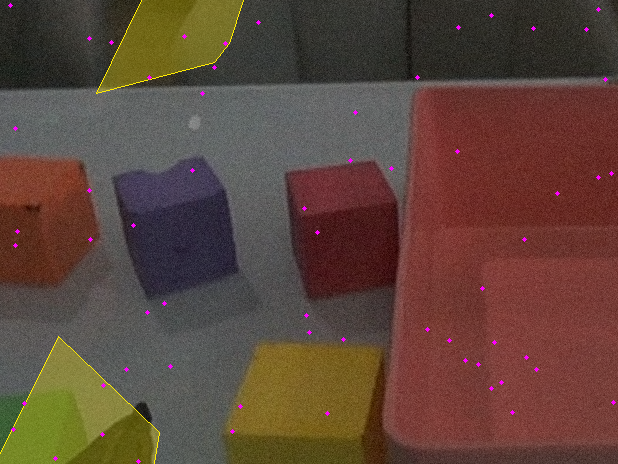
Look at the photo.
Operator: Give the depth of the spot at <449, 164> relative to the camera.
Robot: about 61.0 cm
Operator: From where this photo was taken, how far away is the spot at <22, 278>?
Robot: about 62.0 cm
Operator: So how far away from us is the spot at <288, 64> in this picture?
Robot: about 106.9 cm
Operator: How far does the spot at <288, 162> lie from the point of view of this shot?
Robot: about 75.0 cm
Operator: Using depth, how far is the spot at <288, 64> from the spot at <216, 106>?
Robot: about 23.6 cm
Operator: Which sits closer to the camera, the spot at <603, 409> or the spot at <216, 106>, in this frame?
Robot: the spot at <603, 409>
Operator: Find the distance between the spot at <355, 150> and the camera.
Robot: about 75.8 cm
